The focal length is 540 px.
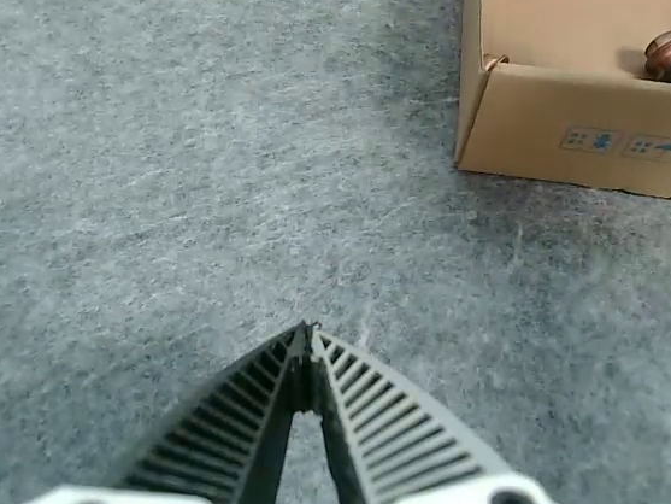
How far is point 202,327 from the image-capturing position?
0.188 metres

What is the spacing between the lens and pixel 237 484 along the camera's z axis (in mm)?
83

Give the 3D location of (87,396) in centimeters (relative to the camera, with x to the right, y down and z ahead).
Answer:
(-8.0, 4.6, 17.7)

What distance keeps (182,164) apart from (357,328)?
0.101m

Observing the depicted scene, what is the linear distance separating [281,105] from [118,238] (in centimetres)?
8.9

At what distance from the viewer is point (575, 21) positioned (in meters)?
0.259

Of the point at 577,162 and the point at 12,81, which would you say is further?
the point at 12,81

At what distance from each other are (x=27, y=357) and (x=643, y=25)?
0.972 ft

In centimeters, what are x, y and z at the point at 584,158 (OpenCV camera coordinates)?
(9.2, -3.4, 20.0)

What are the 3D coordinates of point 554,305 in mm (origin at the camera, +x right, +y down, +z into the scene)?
(77, 19, 190)

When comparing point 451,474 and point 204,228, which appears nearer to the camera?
point 451,474

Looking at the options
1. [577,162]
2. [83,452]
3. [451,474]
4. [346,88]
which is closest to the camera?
[451,474]

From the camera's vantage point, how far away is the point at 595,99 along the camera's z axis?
0.179 meters

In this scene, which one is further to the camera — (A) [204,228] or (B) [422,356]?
(A) [204,228]

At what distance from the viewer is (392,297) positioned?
192 millimetres

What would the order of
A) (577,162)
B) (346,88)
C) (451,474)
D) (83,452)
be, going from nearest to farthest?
(451,474) < (83,452) < (577,162) < (346,88)

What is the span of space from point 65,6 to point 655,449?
12.51 inches

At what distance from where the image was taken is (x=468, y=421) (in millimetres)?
170

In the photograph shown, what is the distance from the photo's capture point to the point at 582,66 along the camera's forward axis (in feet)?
0.797

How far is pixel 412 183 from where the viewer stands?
21.8cm

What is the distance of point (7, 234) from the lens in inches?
8.22

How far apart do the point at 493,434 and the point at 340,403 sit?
89 mm
